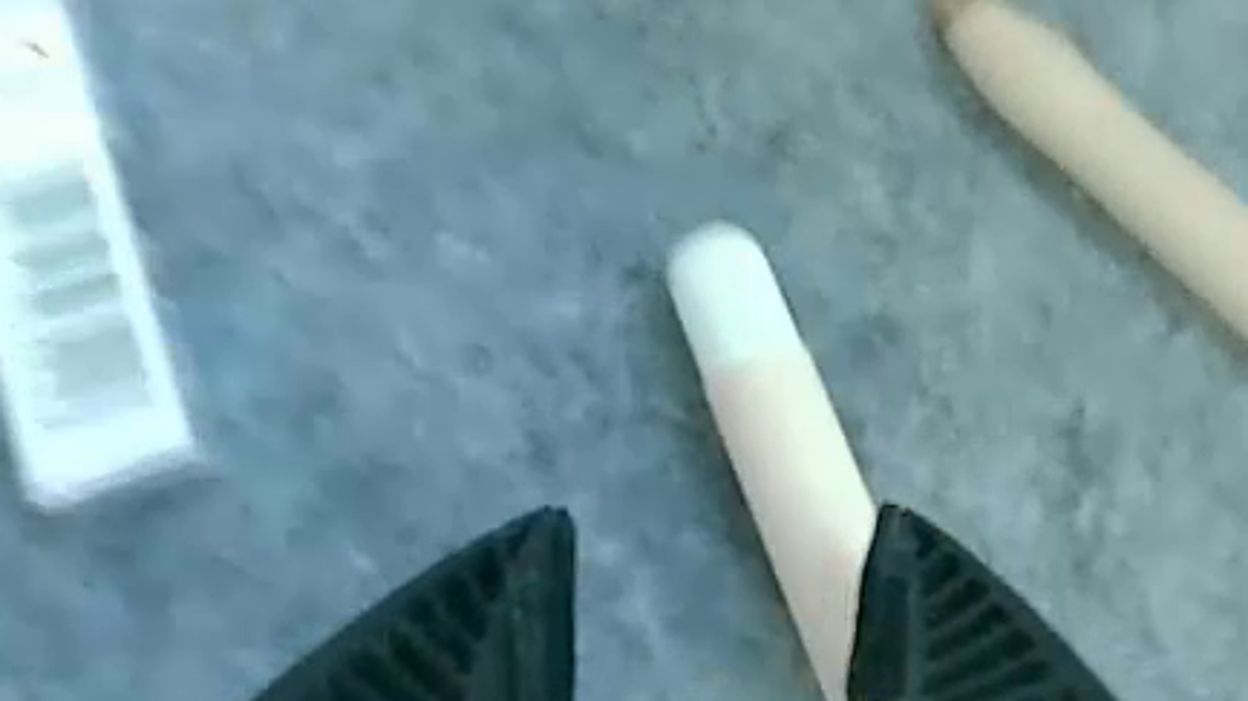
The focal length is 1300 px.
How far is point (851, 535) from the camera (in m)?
0.128
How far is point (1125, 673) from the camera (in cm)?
13.2
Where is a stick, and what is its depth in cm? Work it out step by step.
Location: (785, 428)
Endpoints: (766, 547), (875, 504)
Size in pixels = sqrt((875 - 766)^2 + (547 - 504)^2) = 117 px
Physical size: about 1.2 cm
Depth = focal length * physical size / size in pixels = 1300 * 1.2 / 117 = 13.3 cm
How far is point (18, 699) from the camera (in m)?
0.122
